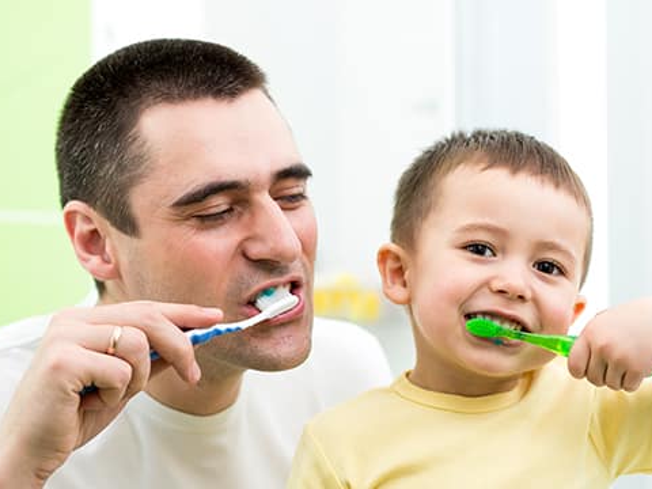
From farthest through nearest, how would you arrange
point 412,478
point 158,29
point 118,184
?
point 158,29
point 118,184
point 412,478

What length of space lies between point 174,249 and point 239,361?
15 cm

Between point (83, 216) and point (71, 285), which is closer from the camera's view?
point (83, 216)

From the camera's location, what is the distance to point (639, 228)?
1.37 metres

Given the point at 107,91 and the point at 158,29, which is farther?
the point at 158,29

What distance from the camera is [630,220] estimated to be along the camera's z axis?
138cm

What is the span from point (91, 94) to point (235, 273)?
1.08 feet

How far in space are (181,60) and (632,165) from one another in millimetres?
640

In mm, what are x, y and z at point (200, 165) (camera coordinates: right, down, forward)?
(-141, -89, 1112)

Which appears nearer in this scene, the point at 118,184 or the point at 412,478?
the point at 412,478

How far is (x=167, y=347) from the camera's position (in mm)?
895

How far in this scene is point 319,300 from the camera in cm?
245

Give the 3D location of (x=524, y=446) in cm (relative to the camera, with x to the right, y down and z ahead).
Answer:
(20, 20, 96)

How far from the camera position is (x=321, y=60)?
2535mm

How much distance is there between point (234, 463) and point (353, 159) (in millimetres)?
1407

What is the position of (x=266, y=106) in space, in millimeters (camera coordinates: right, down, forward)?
(-72, -168, 1202)

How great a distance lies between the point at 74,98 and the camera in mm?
1281

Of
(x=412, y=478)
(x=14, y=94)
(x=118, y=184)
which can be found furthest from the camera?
(x=14, y=94)

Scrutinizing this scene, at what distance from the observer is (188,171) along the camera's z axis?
112 cm

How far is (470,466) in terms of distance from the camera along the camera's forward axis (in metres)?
0.95

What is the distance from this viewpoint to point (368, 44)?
8.31 ft

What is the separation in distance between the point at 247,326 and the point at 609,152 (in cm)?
64

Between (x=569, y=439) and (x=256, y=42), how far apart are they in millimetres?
1720
